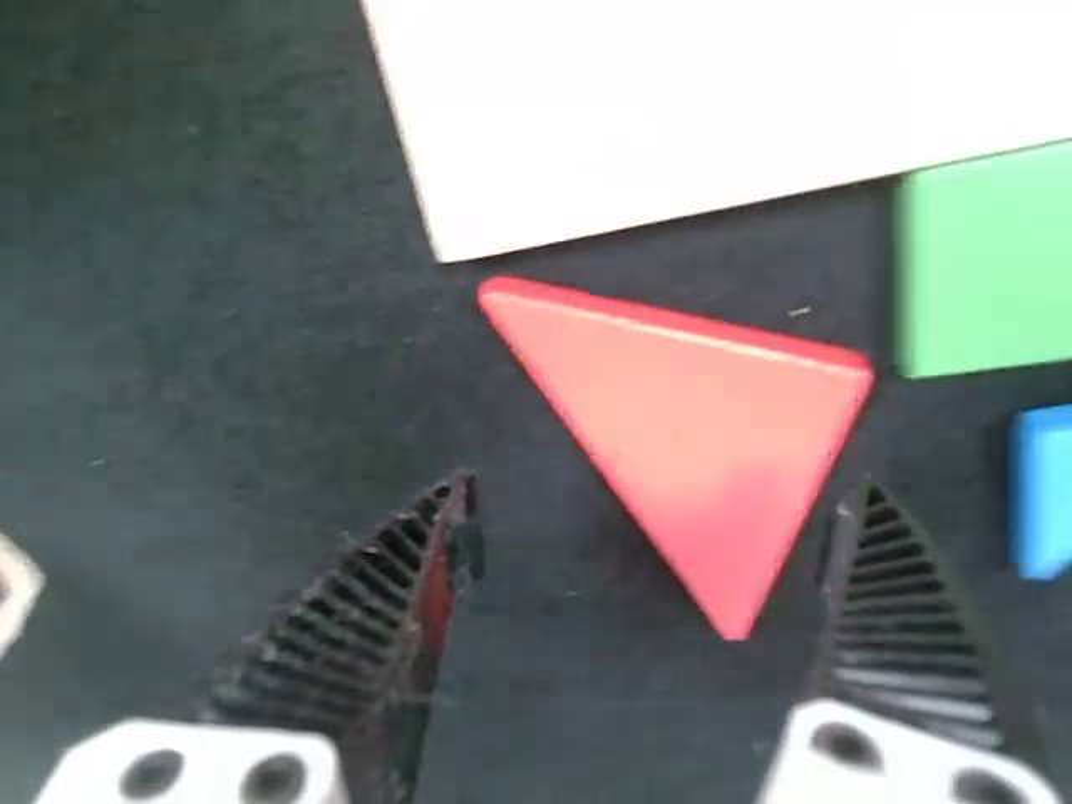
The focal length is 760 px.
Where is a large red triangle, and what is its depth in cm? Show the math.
Pixel: (704, 434)
Edges: (598, 471), (782, 335)
Span in pixels = sqrt((782 - 598)^2 + (471 - 335)^2) = 229 px
Actual span ≈ 4.5 cm
Depth = focal length * actual span / span in pixels = 760 * 4.5 / 229 = 14.9 cm
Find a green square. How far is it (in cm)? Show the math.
Pixel: (990, 253)
Edges: (983, 159), (983, 371)
Span in pixels = 371 - 159 = 212 px
Actual span ≈ 3.7 cm
Depth = focal length * actual span / span in pixels = 760 * 3.7 / 212 = 13.3 cm
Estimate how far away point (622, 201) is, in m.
0.130
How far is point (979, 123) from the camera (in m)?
0.118
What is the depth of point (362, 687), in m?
0.086
